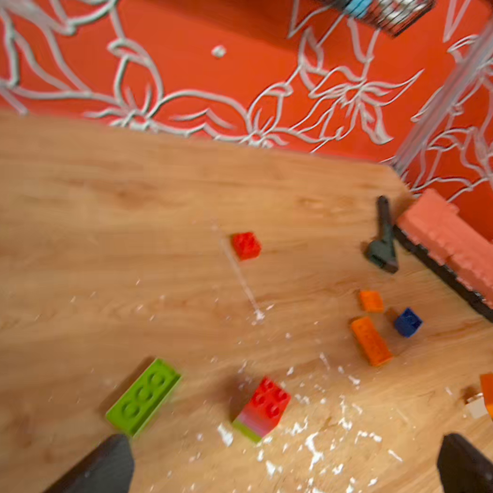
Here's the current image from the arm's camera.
Prompt: What advance is still needed to bring the fingertips level with the lime green lego brick at (130, 413), in cm? Return JSON.
Response: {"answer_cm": 14}

Prompt: If the gripper were to line up with the blue brick at (407, 324), would it shift left or right? Return JSON.
Response: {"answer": "right"}

Prompt: Figure out whether the lime green lego brick at (130, 413) lies left or right of the hand. Return JSON.
Response: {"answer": "left"}

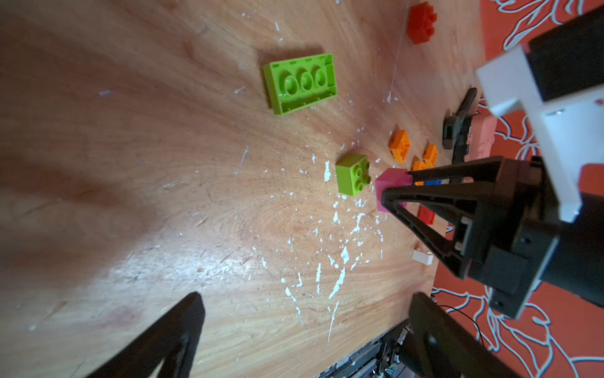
Prompt: What advance is still needed to bring the fingertips level with the lime green brick at (300, 80), in cm? Return JSON.
Response: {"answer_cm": 11}

Prompt: If the gripper were to line up with the small pink brick at (395, 177), would it shift left or right? Return JSON.
Response: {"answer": "right"}

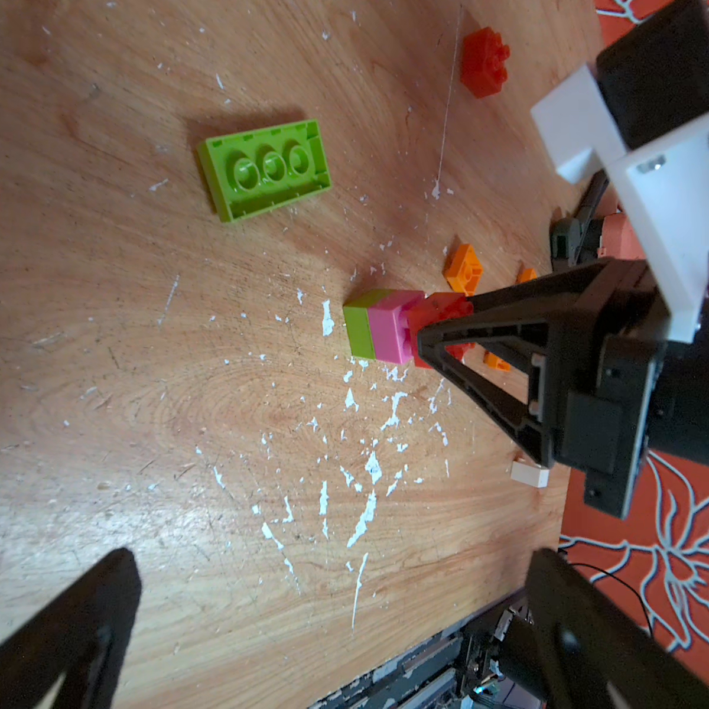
Prompt: What advance is still needed to bring the fingertips level with the pink brick at (389, 311), in cm? Return JSON.
Response: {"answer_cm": 14}

Prompt: If the gripper were to line up with the long lime green brick at (266, 168), would it shift left or right? Return JSON.
Response: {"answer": "left"}

